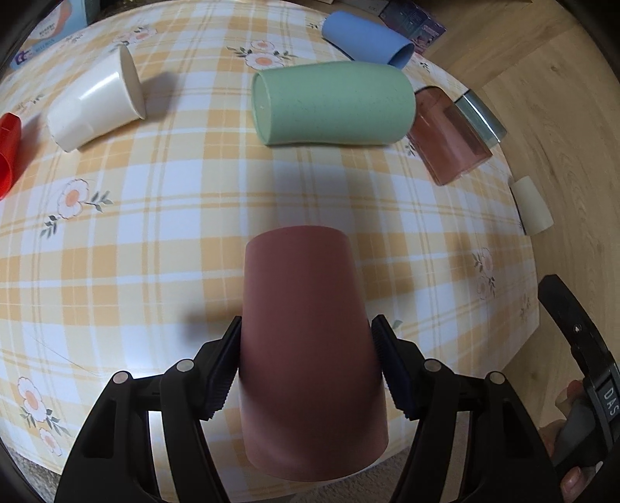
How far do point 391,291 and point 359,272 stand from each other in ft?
0.105

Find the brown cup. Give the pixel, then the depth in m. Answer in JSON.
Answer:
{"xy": [310, 348], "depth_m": 0.076}

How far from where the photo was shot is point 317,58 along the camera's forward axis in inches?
7.91

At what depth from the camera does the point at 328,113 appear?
0.127 meters

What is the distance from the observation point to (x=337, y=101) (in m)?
0.122

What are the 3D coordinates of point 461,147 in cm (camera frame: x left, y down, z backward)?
(-13.9, -10.0, -16.8)

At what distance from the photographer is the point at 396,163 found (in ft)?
0.659

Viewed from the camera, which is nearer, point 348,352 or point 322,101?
point 348,352

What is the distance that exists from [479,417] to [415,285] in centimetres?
13.7

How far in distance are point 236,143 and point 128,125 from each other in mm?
92

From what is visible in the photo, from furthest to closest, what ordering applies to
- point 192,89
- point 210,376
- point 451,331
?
point 451,331, point 192,89, point 210,376

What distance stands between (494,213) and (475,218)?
0.075 m

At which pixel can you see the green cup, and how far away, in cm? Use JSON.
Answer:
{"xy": [333, 105], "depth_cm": 12.3}

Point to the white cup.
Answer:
(97, 101)

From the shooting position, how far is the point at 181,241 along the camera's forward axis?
4.95 inches

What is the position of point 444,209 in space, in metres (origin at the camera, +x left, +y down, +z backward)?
(-0.140, -0.049, -0.215)

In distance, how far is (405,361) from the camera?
7.4 centimetres

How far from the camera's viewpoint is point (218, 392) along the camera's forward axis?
2.79 inches

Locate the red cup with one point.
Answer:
(8,155)

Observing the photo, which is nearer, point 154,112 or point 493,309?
point 154,112

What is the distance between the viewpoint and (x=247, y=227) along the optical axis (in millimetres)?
141
